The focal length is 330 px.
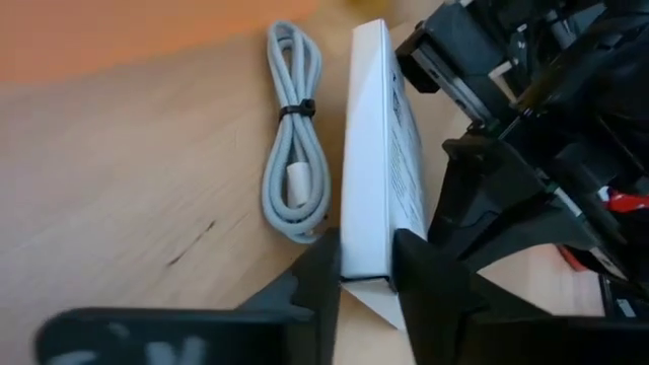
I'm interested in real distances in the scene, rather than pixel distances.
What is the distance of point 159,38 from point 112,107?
0.037m

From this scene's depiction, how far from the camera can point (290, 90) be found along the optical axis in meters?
0.150

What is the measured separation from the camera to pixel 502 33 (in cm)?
16.3

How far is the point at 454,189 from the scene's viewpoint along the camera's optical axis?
0.175 metres

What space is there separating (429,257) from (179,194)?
80 mm

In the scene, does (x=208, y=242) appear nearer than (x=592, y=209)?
Yes

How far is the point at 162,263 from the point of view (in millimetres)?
97

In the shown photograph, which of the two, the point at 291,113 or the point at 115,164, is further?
the point at 291,113

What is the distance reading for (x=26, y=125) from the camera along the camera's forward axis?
0.086m

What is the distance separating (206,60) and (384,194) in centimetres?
9.2

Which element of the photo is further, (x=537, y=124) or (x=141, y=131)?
(x=537, y=124)

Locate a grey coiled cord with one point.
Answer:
[294,152]

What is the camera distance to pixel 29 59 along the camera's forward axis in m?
0.092

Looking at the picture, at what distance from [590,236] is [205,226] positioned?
17.0 cm

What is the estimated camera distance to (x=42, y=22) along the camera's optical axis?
3.82 inches

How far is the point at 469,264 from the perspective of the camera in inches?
6.62

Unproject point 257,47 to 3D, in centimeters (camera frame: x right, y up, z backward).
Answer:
(-3.4, 6.6, -15.6)

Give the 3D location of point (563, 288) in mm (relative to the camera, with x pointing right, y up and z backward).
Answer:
(245, -107, -337)
